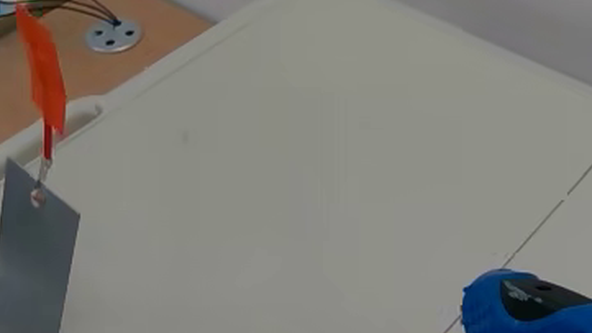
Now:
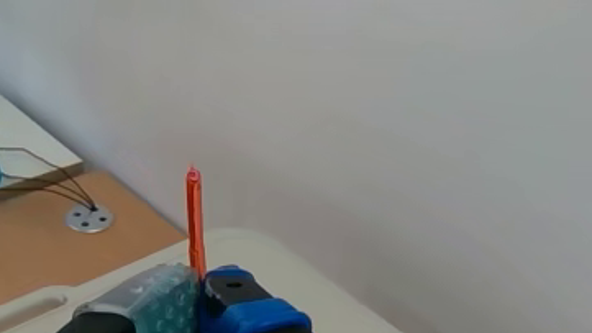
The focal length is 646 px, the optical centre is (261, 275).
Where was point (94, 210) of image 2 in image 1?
[117, 24]
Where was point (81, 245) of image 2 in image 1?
[108, 64]
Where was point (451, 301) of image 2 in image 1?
out of view
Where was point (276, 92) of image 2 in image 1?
out of view
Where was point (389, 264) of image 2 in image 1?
[517, 4]
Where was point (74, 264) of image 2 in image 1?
[108, 91]
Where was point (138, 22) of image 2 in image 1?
out of view
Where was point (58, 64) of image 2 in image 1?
out of view
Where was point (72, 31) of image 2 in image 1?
out of view
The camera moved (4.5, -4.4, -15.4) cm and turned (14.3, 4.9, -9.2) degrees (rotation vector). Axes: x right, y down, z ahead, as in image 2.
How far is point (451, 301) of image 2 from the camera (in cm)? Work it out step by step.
Match in image 1: out of view, so can't triangulate
Depth by eye: about 72.5 cm
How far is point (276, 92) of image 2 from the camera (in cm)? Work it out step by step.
Match in image 1: out of view, so can't triangulate
Depth by eye: about 78.8 cm
